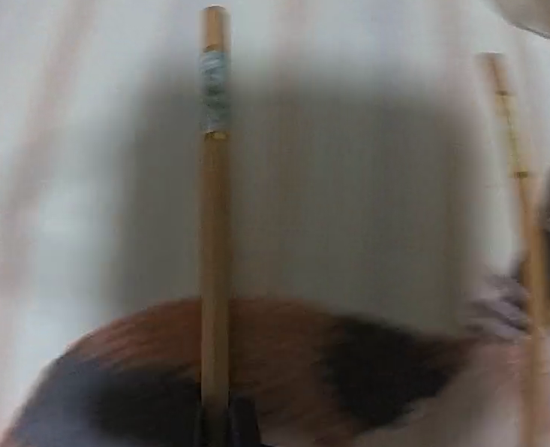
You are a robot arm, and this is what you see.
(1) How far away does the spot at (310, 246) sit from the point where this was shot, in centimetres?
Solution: 13.6
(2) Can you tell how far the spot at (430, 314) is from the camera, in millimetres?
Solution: 136
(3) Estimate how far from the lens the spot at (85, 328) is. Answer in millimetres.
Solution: 121
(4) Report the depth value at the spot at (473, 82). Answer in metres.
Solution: 0.159
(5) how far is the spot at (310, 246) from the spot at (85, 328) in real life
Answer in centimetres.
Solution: 7.0
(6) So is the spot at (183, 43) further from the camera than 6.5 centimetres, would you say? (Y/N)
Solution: Y.
